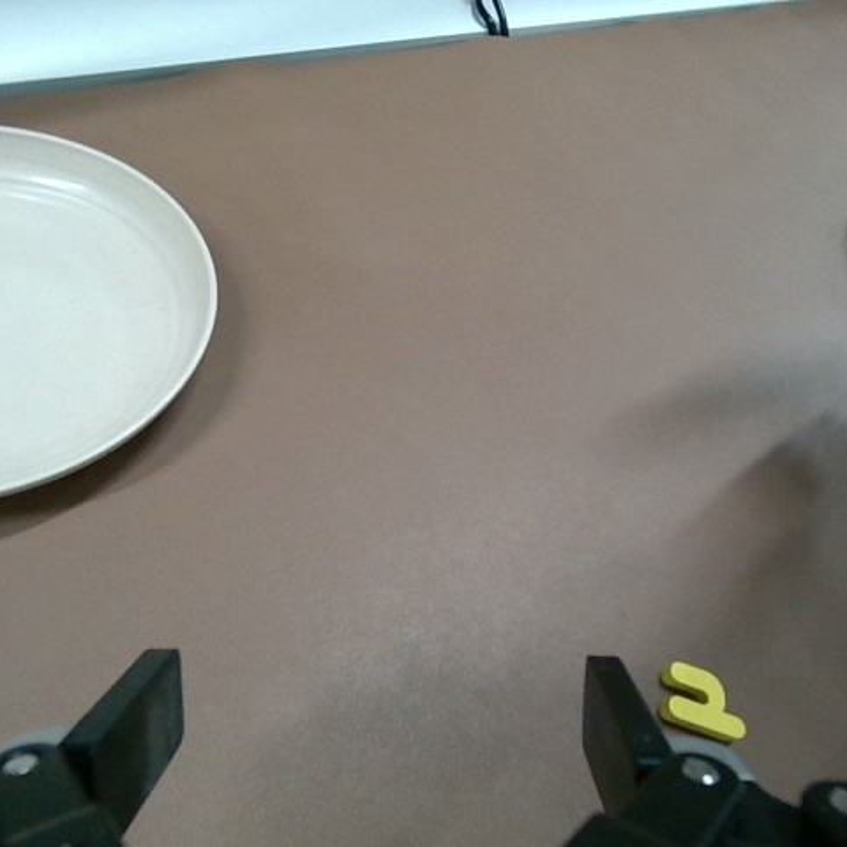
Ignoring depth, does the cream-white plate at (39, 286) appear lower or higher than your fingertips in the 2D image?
In the 2D image, the cream-white plate at (39, 286) appears higher than the fingertips.
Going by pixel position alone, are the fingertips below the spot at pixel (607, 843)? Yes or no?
No.
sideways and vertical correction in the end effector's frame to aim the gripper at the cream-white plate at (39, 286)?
Go 164 millimeters left and 114 millimeters up.
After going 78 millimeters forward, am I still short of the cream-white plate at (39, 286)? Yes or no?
yes
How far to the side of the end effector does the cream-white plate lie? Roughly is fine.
Roughly 164 millimeters left.
